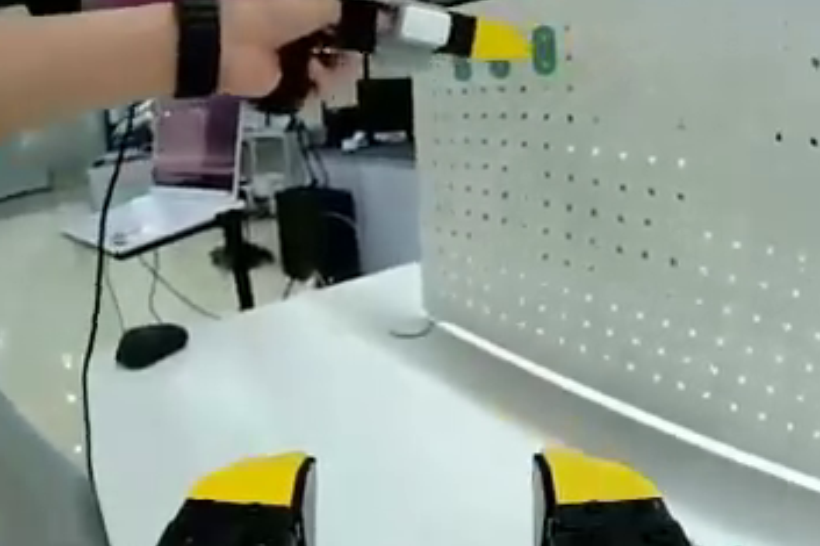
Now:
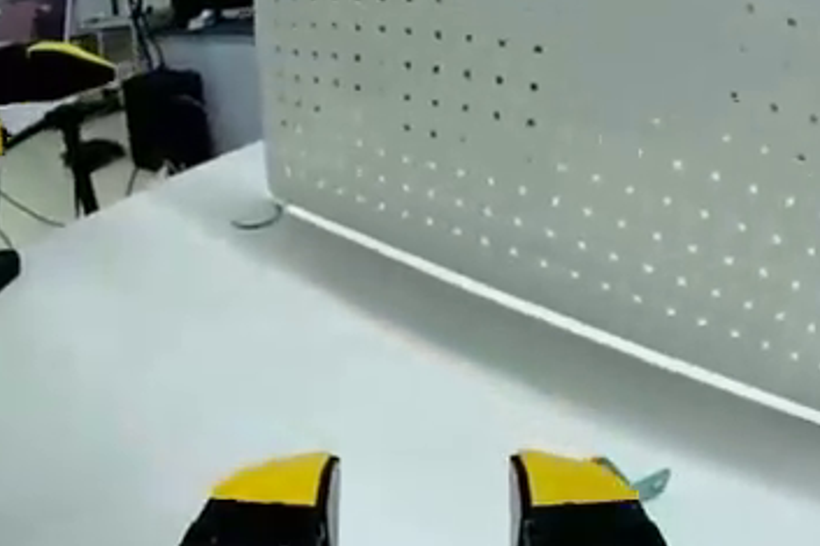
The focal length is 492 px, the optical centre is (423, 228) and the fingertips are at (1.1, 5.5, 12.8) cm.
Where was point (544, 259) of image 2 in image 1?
[657, 373]
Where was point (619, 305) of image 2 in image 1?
[719, 413]
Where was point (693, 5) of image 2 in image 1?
[778, 144]
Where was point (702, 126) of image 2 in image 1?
[784, 250]
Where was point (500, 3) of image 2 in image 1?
[621, 150]
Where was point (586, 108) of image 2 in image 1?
[691, 238]
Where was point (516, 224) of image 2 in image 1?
[634, 343]
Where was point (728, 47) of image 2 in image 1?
[810, 177]
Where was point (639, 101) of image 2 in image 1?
[735, 229]
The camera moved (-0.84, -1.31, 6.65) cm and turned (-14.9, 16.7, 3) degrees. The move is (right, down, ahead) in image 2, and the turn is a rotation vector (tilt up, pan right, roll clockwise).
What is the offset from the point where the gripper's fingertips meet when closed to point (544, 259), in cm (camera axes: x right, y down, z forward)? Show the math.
In image 1: (657, 373)
Lens distortion: too large to triangulate
Depth by eye ≈ 36.1 cm
Right of the camera ≈ 9.1 cm
Down from the camera ≈ 2.3 cm
From the fingertips = (right, down, depth) - fingertips = (9.1, 2.3, 36.1) - (1.1, 5.5, 12.8) = (8.0, -3.2, 23.3) cm
Is that point where the fingertips would close? no
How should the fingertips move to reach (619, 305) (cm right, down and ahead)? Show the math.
In image 1: (719, 413)
Lens distortion: too large to triangulate
Depth by eye ≈ 33.7 cm
Right of the camera ≈ 14.3 cm
Down from the camera ≈ 5.6 cm
From the fingertips = (right, down, depth) - fingertips = (14.3, 5.6, 33.7) - (1.1, 5.5, 12.8) = (13.2, 0.1, 20.9) cm
Is that point where the fingertips would close? no
